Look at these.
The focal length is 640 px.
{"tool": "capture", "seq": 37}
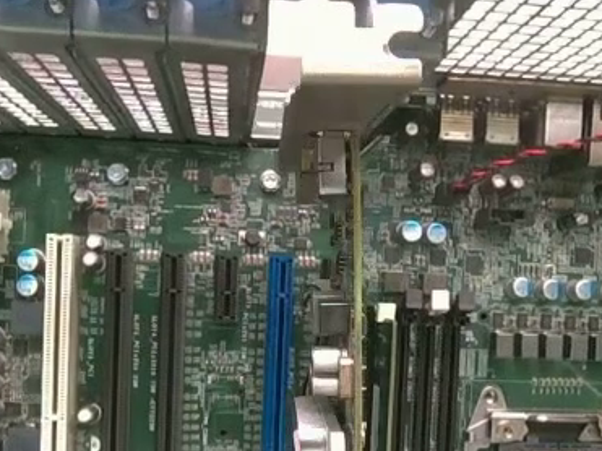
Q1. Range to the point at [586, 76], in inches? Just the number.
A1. 8.8

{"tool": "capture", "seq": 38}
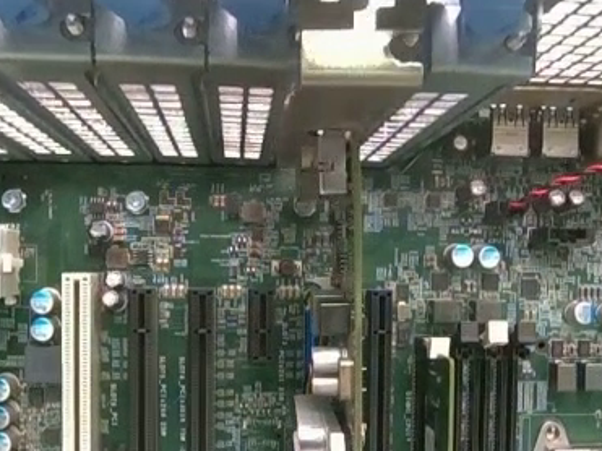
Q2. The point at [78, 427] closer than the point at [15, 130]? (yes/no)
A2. no

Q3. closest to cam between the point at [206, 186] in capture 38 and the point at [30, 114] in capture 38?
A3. point at [30, 114] in capture 38

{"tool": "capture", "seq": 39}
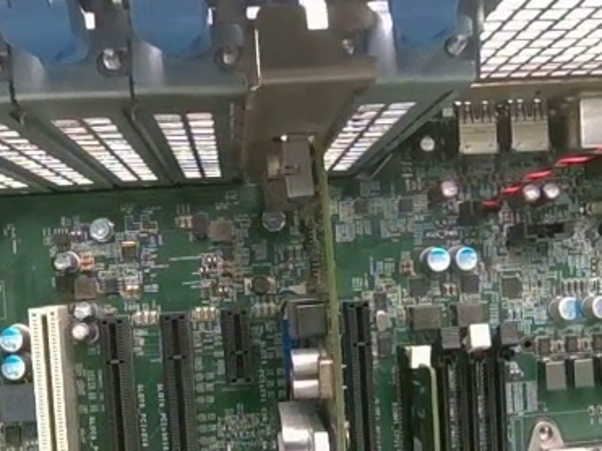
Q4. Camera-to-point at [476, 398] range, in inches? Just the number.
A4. 8.7

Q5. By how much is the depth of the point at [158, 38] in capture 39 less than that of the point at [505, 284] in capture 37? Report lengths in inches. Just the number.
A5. 6.0

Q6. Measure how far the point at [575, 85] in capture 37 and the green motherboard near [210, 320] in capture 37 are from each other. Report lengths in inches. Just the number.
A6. 6.2

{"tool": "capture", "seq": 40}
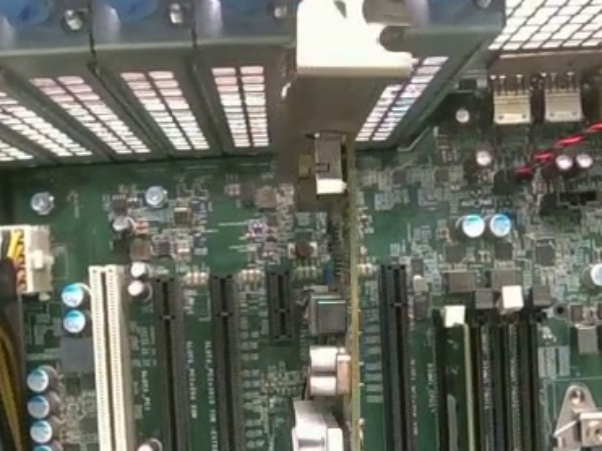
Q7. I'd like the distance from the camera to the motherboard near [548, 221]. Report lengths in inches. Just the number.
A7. 9.4

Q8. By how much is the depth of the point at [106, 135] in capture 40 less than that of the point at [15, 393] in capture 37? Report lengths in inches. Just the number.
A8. 1.5

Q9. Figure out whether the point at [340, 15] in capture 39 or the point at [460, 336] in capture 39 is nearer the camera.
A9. point at [340, 15] in capture 39

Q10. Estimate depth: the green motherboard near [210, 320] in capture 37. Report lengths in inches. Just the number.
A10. 9.6

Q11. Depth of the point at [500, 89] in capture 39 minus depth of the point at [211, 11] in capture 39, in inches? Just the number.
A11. 3.7

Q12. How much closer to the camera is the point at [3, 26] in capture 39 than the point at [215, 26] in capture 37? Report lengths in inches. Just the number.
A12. 1.8

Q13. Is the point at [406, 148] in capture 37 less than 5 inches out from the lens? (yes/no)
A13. no

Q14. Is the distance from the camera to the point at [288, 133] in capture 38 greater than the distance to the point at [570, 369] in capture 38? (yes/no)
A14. no

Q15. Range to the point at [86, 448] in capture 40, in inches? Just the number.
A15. 8.9

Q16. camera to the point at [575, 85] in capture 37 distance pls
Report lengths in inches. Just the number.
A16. 9.1

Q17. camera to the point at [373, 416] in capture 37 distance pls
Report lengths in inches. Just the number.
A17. 9.4

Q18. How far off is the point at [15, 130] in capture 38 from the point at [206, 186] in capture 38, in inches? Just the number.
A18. 2.7

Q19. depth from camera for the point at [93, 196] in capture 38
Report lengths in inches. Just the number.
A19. 8.7

